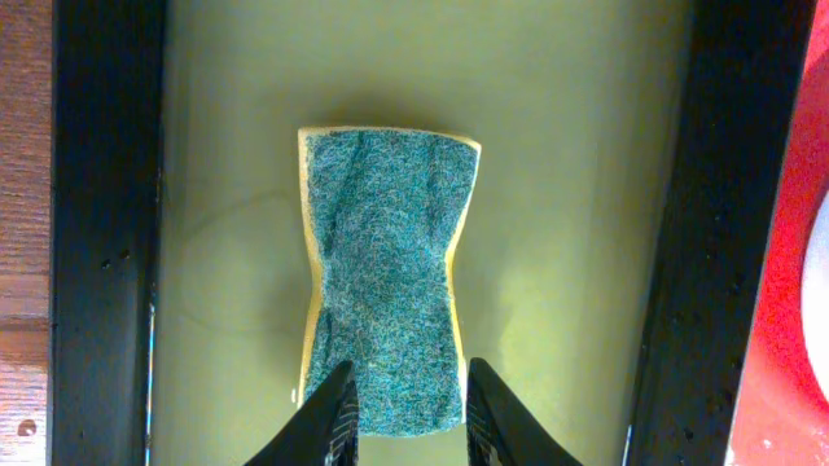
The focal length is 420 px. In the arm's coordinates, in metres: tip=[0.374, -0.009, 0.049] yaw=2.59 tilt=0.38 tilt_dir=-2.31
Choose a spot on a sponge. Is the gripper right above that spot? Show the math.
Sponge: pixel (386, 176)
Where the gripper would land: (404, 339)
Error right in the image ≈ -0.005 m
Error up in the image ≈ 0.048 m
Image right, in the arm's axes = (cos(yaw), sin(yaw)) = (cos(2.59), sin(2.59)) = (-0.852, 0.524)
Image up, in the arm's axes = (-sin(yaw), cos(yaw)) = (-0.524, -0.852)
Move = error right * image right + error up * image up = -0.005 * (-0.852, 0.524) + 0.048 * (-0.524, -0.852) = (-0.021, -0.044) m
New position = tip + move = (0.374, -0.009) + (-0.021, -0.044) = (0.353, -0.053) m
Distance to move = sqrt((-0.021)^2 + (-0.044)^2) = 0.049 m
Lined up (within 0.02 m)? 0.049 >= 0.02, so no
